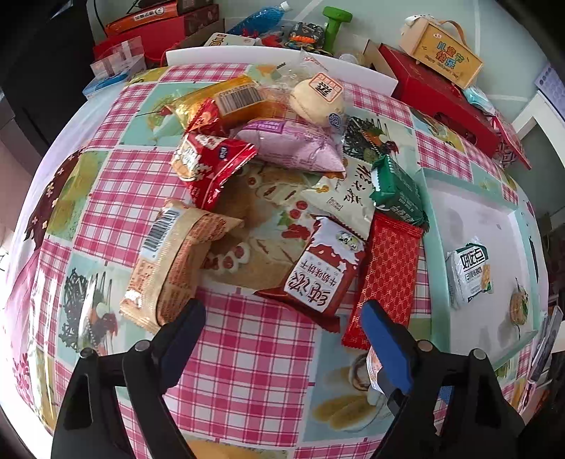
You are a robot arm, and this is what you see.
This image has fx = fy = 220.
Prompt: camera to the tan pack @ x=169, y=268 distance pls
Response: 0.114 m

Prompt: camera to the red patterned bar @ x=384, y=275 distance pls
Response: 0.164 m

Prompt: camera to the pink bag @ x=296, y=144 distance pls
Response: 0.165 m

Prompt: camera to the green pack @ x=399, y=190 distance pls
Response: 0.151 m

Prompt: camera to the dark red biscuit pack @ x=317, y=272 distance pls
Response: 0.144 m

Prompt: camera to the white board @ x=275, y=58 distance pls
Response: 0.254 m

